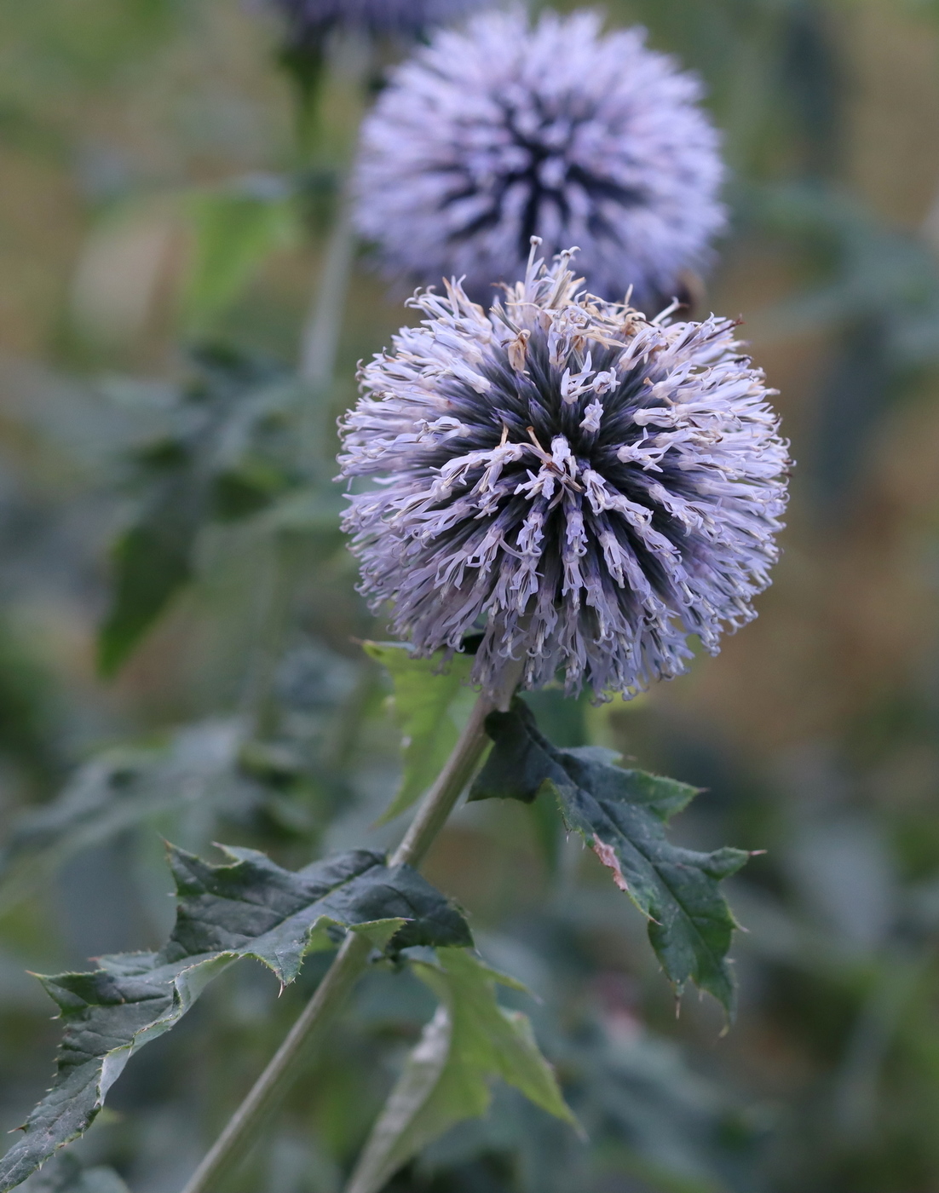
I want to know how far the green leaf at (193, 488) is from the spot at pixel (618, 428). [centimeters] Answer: 8.2
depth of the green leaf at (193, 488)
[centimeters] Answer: 22.3
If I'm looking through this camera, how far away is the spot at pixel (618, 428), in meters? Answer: 0.156
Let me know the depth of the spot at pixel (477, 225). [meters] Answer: 0.221
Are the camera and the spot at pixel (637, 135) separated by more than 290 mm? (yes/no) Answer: no
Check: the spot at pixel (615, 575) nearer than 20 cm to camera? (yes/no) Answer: yes
